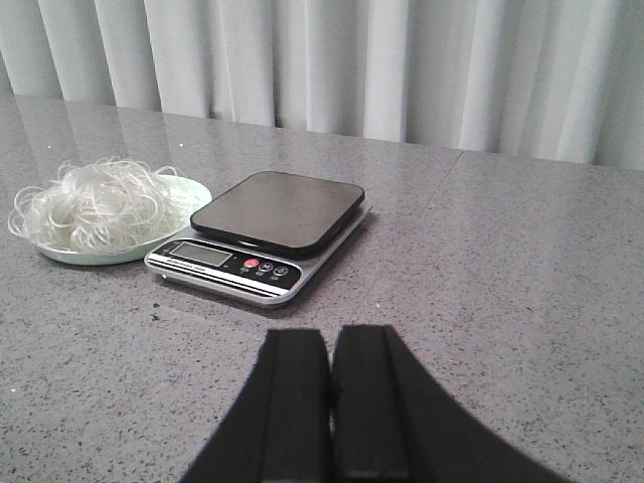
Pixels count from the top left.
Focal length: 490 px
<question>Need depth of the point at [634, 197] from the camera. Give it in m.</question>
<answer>0.575 metres</answer>
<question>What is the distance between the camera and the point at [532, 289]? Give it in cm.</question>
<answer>42.3 centimetres</answer>
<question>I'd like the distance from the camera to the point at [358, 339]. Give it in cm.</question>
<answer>10.6 centimetres</answer>
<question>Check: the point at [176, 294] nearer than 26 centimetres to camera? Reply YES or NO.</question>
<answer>NO</answer>
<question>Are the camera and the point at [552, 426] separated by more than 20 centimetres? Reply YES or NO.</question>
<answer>YES</answer>
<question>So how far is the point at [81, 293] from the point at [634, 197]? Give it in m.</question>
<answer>0.593 metres</answer>
